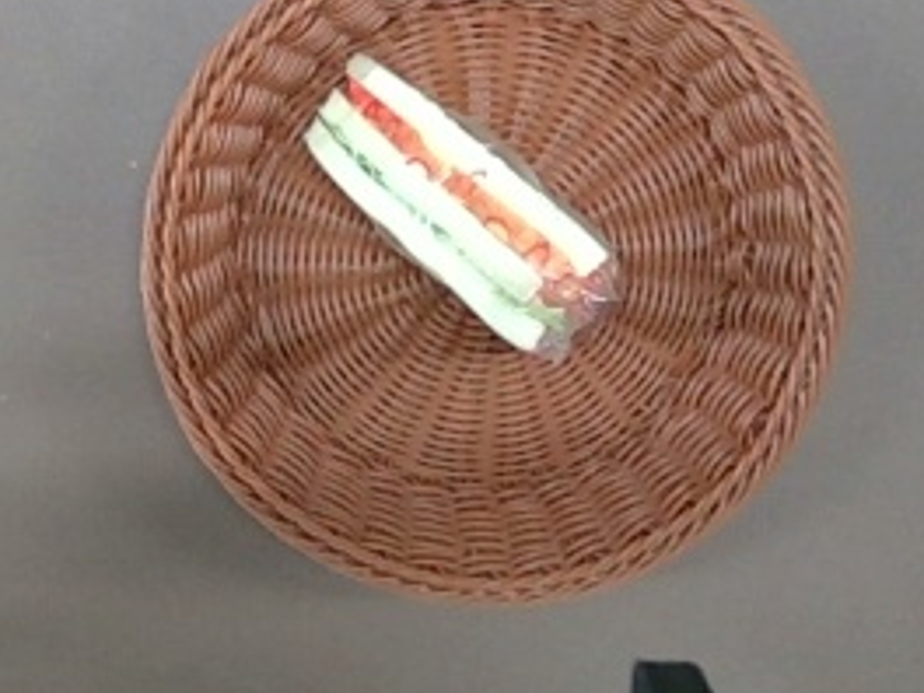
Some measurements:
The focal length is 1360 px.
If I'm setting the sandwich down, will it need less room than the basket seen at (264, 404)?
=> yes
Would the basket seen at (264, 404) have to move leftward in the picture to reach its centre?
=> no
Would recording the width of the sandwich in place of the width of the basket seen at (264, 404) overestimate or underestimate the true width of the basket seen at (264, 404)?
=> underestimate
